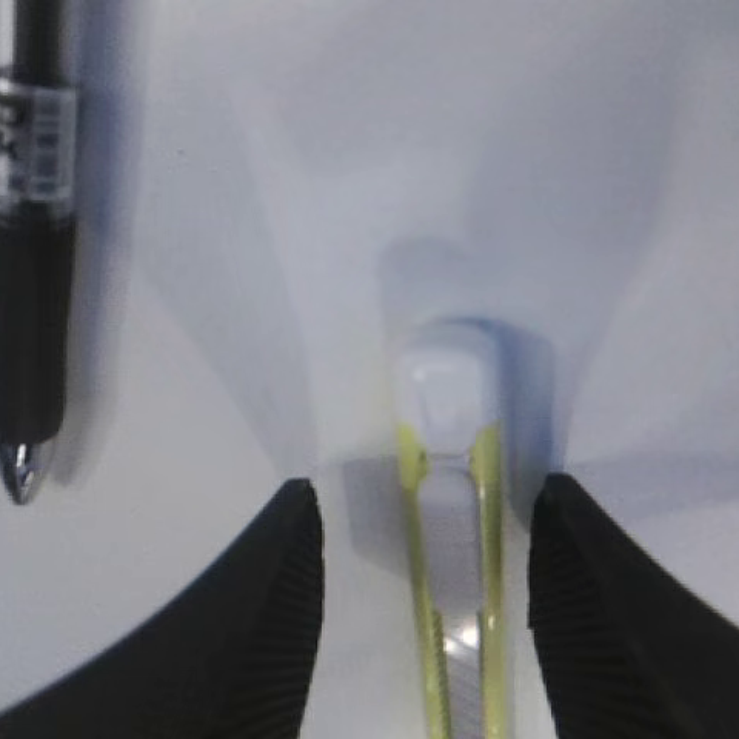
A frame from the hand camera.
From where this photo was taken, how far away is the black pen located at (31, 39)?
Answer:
about 9.3 cm
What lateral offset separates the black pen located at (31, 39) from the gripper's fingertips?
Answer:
left by 4.7 cm
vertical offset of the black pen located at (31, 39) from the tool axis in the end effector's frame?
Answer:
up by 6.8 cm
